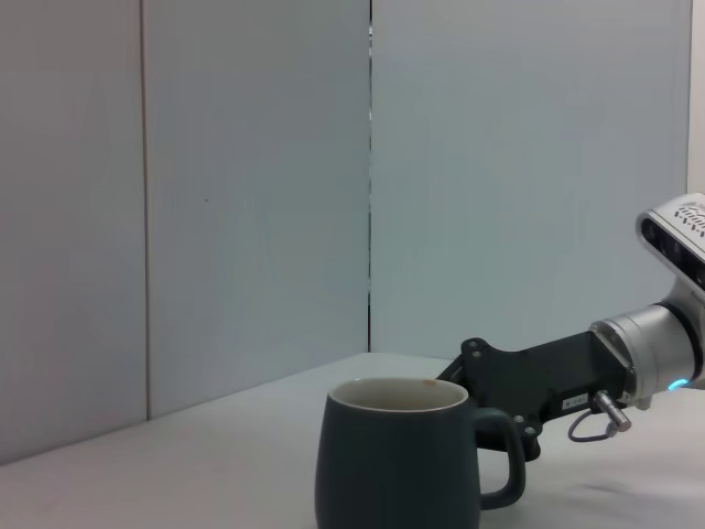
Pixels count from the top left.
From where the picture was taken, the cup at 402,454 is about 33.9 centimetres away.
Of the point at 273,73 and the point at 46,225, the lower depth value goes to the point at 46,225.
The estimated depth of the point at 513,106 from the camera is 81.7 centimetres.
